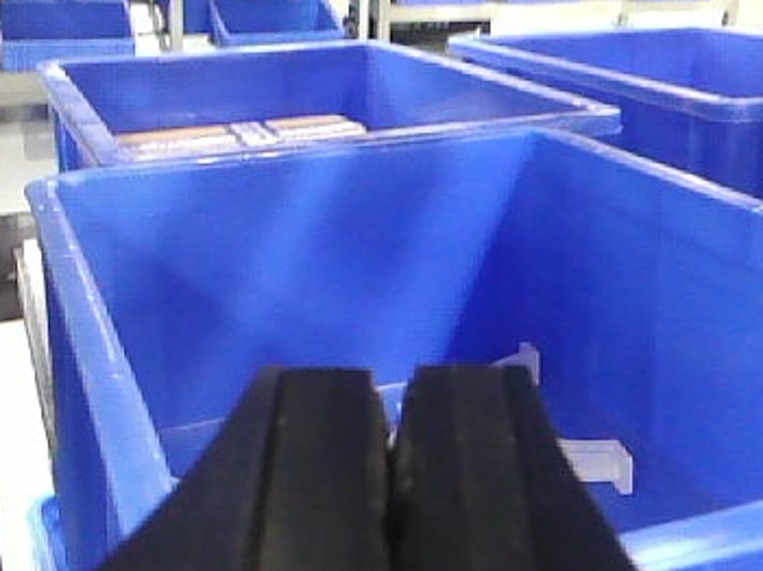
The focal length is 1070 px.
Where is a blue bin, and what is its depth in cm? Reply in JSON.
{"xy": [393, 90], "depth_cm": 101.7}
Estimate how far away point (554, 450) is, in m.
0.100
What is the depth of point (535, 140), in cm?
65.1
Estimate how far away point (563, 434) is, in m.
0.609
